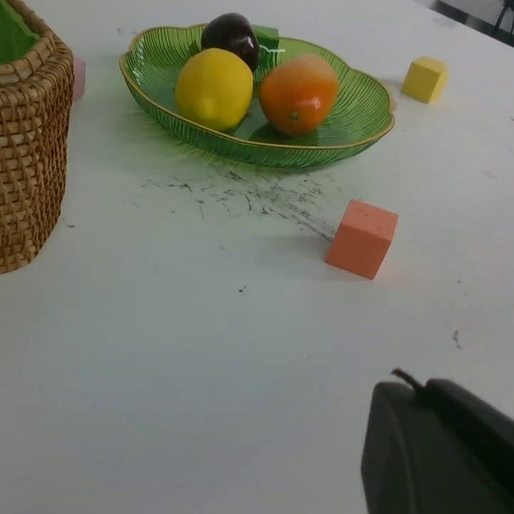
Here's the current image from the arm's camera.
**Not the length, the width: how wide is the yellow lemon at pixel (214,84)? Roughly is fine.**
roughly 0.06 meters

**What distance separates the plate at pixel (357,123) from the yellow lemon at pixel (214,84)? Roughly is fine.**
roughly 0.14 meters

